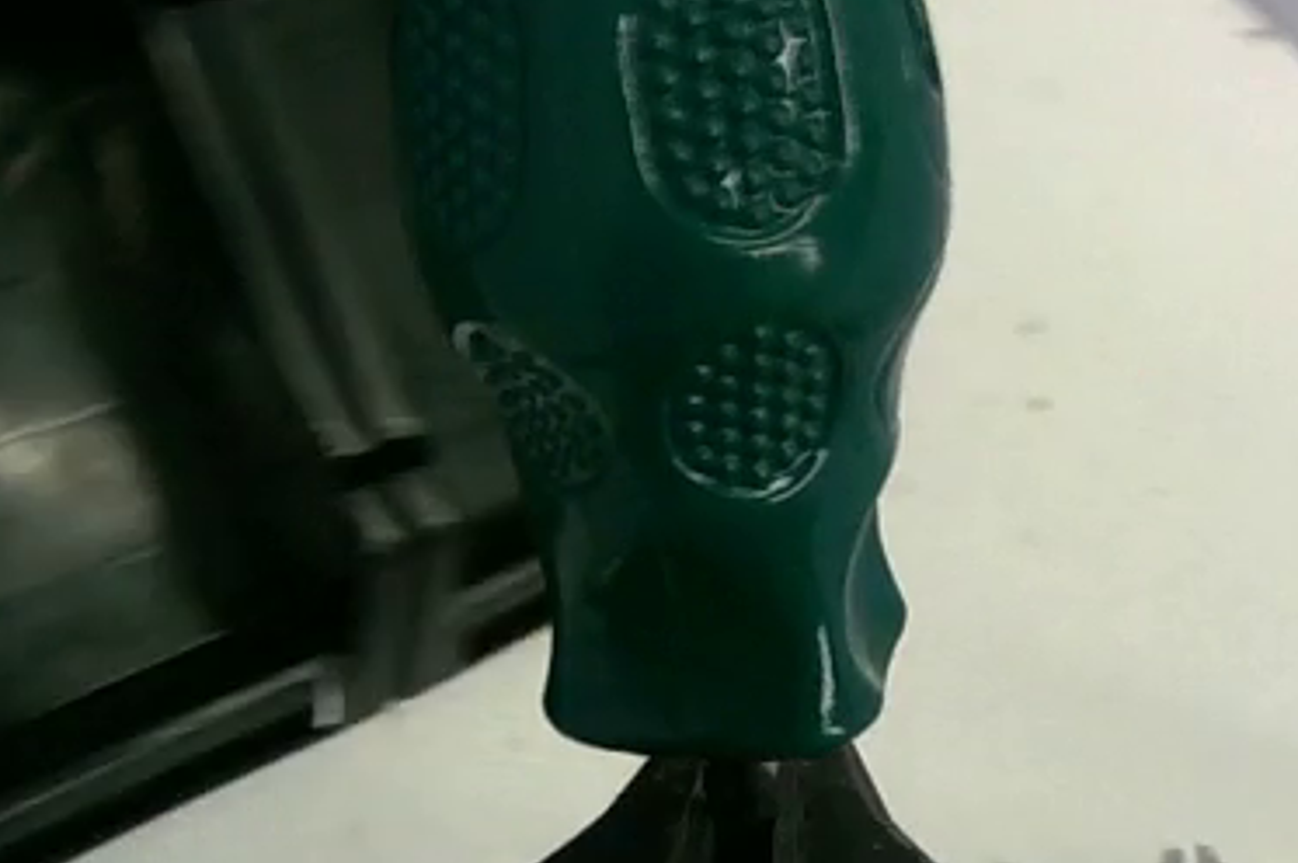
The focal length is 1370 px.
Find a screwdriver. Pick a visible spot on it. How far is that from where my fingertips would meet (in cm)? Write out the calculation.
Where the fingertips would meet: at (759, 738), depth ≈ 14.9 cm
Screwdriver: at (669, 85), depth ≈ 8.5 cm
Ahead = object depth - fingertip depth = 8.5 - 14.9 = -6.4 cm
Right of the fingertips ≈ -0.3 cm
Down from the fingertips ≈ -4.8 cm
Total distance = sqrt(ahead^2 + right^2 + down^2) = sqrt((-6.4)^2 + (-0.3)^2 + (-4.8)^2) = 8.0 cm
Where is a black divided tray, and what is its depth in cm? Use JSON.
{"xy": [102, 485], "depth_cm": 29.3}
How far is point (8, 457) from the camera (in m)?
0.282
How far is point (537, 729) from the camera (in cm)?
35.9
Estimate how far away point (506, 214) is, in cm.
8.8
